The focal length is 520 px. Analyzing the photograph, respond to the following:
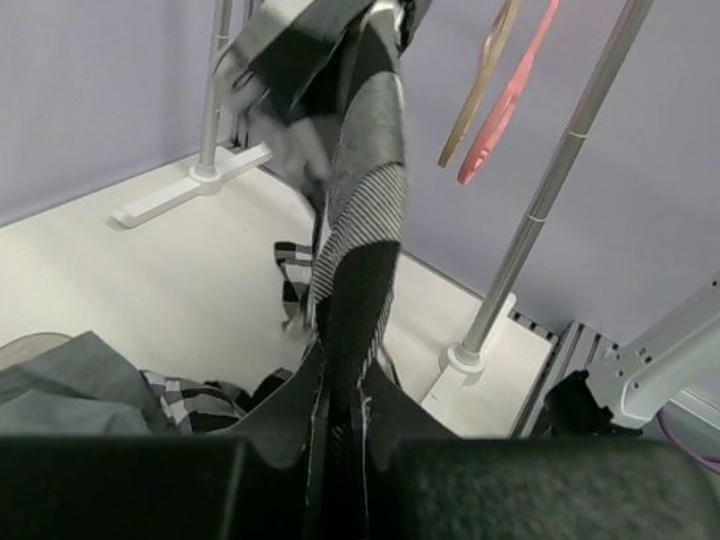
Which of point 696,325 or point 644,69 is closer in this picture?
point 696,325

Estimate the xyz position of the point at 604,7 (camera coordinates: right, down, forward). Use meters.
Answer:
(0.304, -0.327, 0.647)

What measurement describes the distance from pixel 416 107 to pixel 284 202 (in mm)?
275

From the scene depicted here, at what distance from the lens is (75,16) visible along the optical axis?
2.159 ft

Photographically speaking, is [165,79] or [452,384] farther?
[165,79]

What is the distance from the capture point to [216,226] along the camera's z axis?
811 millimetres

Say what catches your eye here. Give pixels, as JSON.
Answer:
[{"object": "cloth", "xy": [362, 225]}]

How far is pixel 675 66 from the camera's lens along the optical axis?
0.638 metres

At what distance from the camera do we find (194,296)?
68.7 cm

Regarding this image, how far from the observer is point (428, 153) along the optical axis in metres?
0.864

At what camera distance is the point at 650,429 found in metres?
0.722

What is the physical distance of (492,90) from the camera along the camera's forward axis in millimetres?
756

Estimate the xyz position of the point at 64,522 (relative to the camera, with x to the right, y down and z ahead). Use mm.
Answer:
(-18, 15, 30)

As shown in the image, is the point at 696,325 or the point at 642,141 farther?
the point at 642,141

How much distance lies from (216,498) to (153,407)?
0.448 m

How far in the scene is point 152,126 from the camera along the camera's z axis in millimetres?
862

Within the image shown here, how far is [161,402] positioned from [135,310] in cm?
24.1

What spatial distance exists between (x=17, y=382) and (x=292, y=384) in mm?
367
